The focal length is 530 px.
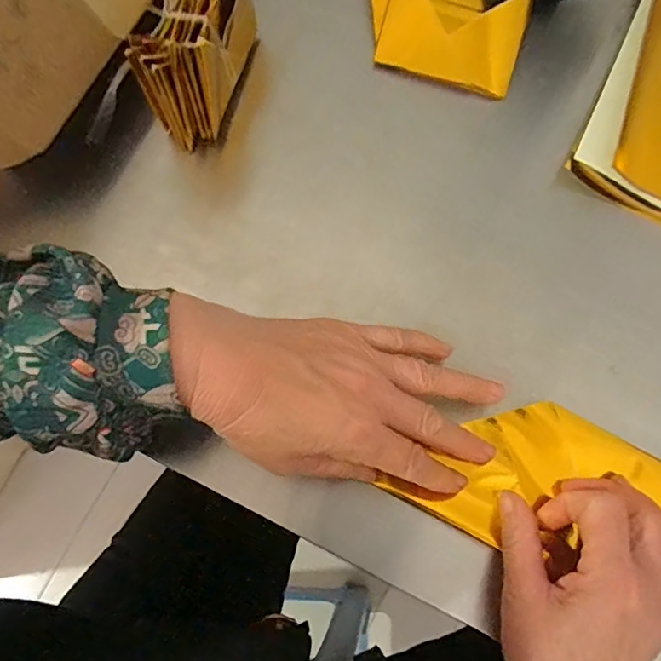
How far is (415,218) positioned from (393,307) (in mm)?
65

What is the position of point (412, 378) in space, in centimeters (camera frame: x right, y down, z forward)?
(4.5, 2.7, 28.5)

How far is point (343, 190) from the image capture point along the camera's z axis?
0.37 meters

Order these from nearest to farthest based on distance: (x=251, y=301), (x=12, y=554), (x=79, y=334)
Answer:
(x=79, y=334) < (x=251, y=301) < (x=12, y=554)

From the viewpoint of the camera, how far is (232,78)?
38.8 centimetres

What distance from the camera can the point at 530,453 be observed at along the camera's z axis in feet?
1.01

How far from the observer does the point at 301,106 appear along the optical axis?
15.69 inches

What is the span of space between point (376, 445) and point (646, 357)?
0.649 ft

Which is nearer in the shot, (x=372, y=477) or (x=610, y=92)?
(x=372, y=477)

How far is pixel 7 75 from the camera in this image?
0.34m

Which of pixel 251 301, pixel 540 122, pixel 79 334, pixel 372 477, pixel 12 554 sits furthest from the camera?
pixel 12 554

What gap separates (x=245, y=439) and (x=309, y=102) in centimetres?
26.1

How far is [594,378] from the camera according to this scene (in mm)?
328

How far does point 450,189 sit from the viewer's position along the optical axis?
0.38 meters

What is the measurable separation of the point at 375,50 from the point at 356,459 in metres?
0.30

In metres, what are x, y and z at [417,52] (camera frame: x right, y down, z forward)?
(0.062, -0.189, 0.387)

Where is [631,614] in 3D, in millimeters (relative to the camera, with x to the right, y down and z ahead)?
(142, 134, 227)

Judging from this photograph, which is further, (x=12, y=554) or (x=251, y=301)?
(x=12, y=554)

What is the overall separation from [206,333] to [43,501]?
90.5cm

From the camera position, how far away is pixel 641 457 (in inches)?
11.94

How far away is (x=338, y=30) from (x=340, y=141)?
3.58 inches

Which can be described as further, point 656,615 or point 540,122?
point 540,122

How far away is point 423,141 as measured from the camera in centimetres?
38.6
